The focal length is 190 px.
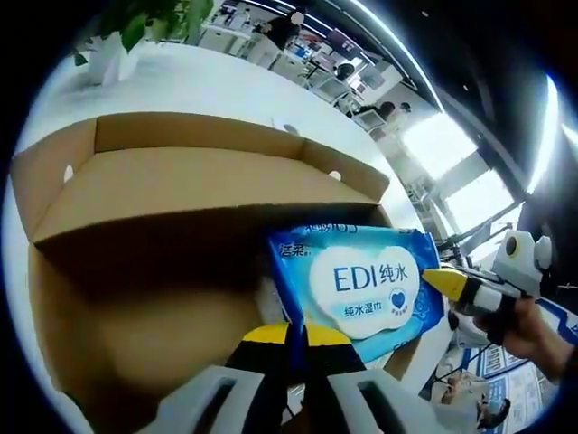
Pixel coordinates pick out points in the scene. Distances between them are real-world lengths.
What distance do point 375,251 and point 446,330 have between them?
633 millimetres

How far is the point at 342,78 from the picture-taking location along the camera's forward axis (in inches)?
64.87

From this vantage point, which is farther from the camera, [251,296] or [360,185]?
[360,185]

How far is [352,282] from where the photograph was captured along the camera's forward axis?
126 mm

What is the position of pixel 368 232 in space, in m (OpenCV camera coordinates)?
(0.058, -0.002, 0.147)

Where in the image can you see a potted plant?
(112, 45)

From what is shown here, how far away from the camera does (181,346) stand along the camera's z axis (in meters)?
0.11

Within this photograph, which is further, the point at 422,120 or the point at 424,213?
the point at 422,120

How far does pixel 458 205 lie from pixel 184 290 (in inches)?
184.46

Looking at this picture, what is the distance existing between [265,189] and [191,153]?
0.10 meters

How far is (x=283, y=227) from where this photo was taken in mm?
142

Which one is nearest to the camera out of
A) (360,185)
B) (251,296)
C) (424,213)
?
(251,296)

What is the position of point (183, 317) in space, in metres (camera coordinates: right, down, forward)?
(-0.089, 0.064, 0.120)

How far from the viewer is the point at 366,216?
0.20 meters

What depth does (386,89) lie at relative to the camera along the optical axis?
145.79 inches

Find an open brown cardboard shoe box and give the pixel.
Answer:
[181, 194]

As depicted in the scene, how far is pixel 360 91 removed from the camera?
255.5 centimetres

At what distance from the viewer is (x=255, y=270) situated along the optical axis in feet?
0.58

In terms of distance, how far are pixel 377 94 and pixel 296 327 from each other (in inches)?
226.88
